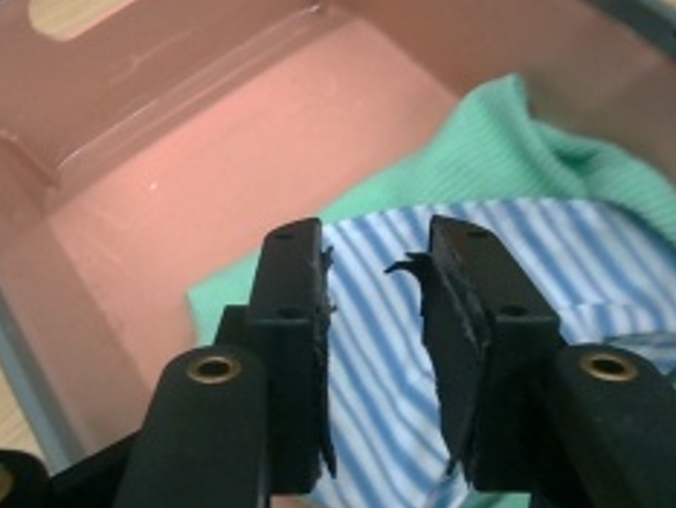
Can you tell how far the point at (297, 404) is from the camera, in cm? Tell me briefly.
Relative to the camera, the point at (297, 404) sits at a depth of 8.0 centimeters.
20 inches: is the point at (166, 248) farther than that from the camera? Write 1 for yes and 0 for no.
0
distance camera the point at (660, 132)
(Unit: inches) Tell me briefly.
From the viewpoint of this photo, the point at (660, 132) is 7.5 inches away.
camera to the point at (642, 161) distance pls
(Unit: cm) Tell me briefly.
The camera is separated from the point at (642, 161) by 20.1 centimeters.
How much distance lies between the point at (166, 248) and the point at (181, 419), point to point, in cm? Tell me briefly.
The point at (166, 248) and the point at (181, 419) are 20.0 centimeters apart.
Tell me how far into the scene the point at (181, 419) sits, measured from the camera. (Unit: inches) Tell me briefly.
The point at (181, 419) appears at a camera distance of 2.6 inches.
